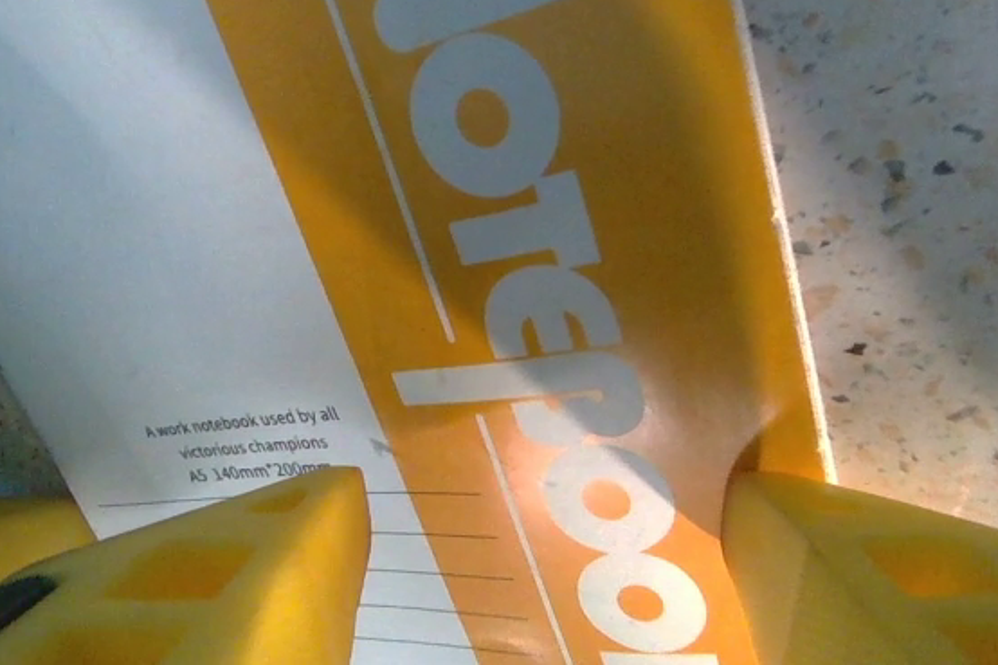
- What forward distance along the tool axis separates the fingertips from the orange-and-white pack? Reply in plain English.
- 16 millimeters forward.
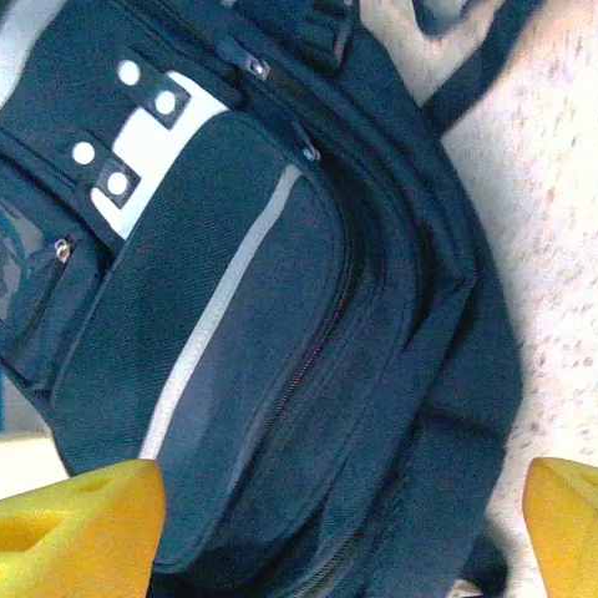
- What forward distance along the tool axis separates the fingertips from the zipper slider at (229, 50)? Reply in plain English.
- 246 millimeters forward.
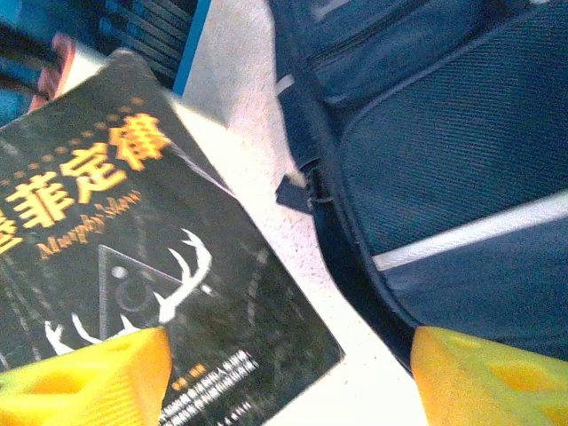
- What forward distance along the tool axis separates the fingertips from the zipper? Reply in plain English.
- 194 millimeters forward.
